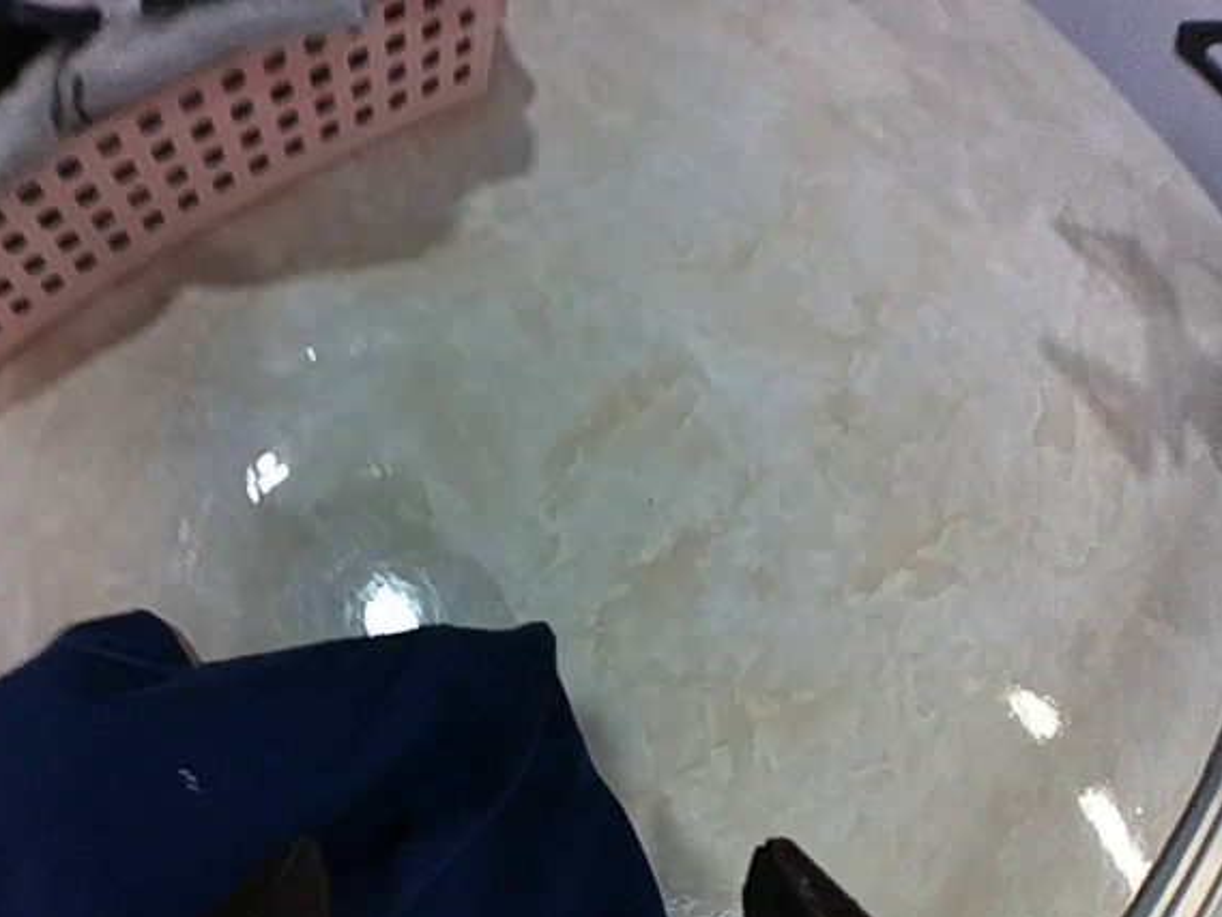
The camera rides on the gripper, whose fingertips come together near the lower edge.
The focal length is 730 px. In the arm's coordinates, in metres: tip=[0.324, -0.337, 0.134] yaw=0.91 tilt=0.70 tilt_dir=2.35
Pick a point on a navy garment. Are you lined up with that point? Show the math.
Navy garment: pixel (102, 793)
Where the gripper would land if lowered vertically: (508, 818)
Offset right in the picture ~ -0.087 m
Offset up in the picture ~ 0.001 m
Picture right, in the arm's axes = (cos(yaw), sin(yaw)) = (cos(0.91), sin(0.91)) = (0.614, 0.790)
Picture up, in the arm's axes = (-sin(yaw), cos(yaw)) = (-0.790, 0.614)
Move = offset right * picture right + offset up * picture up = -0.087 * (0.614, 0.790) + 0.001 * (-0.790, 0.614) = (-0.054, -0.068) m
Target = tip + move = (0.324, -0.337) + (-0.054, -0.068) = (0.270, -0.405) m
Distance to move = sqrt((-0.054)**2 + (-0.068)**2) = 0.087 m
Lined up (within 0.02 m)? 0.087 >= 0.02, so no
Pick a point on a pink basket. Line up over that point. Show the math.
Pink basket: pixel (284, 108)
Where the gripper would land if lowered vertically: (508, 818)
Offset right in the picture ~ -0.081 m
Offset up in the picture ~ 0.216 m
Picture right, in the arm's axes = (cos(yaw), sin(yaw)) = (cos(0.91), sin(0.91)) = (0.614, 0.790)
Picture up, in the arm's axes = (-sin(yaw), cos(yaw)) = (-0.790, 0.614)
Move = offset right * picture right + offset up * picture up = -0.081 * (0.614, 0.790) + 0.216 * (-0.790, 0.614) = (-0.220, 0.069) m
Target = tip + move = (0.324, -0.337) + (-0.220, 0.069) = (0.104, -0.268) m
Distance to move = sqrt((-0.220)**2 + 0.069**2) = 0.231 m
Lined up already (within 0.02 m)? 0.231 >= 0.02, so no
